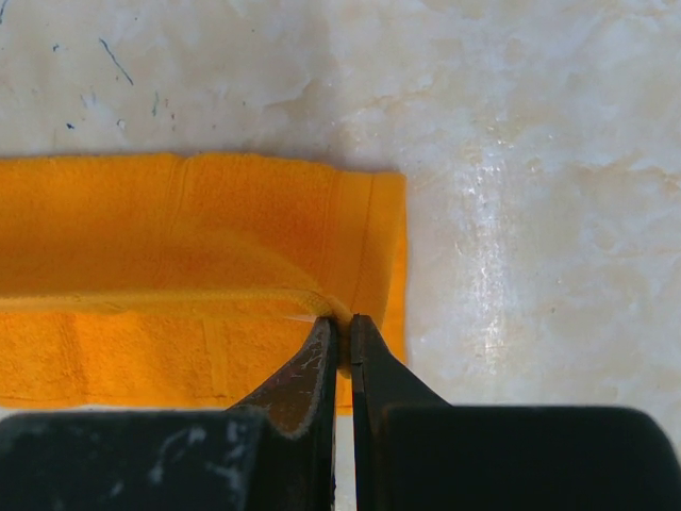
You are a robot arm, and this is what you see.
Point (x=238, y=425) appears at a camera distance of 3.3 centimeters.
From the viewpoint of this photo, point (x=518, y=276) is 22.0 centimeters away.
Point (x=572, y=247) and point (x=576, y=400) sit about 8.1 centimeters from each other.
